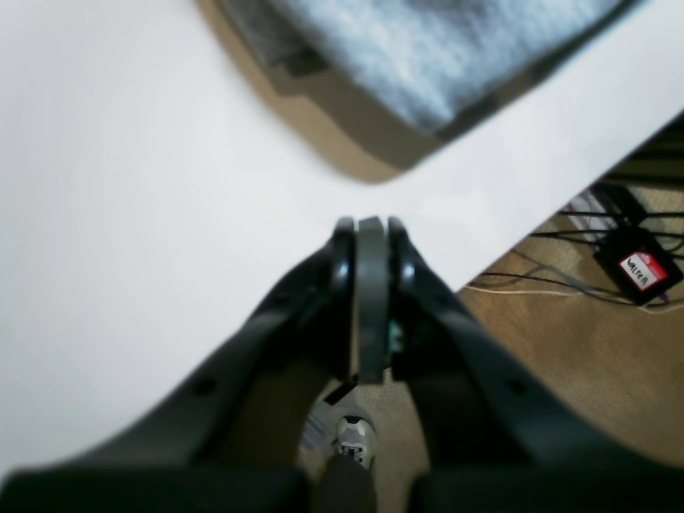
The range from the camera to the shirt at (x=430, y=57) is 11 cm.
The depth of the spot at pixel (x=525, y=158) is 12 cm.
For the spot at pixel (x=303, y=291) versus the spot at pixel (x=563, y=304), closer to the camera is the spot at pixel (x=303, y=291).
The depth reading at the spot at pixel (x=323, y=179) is 13 cm.
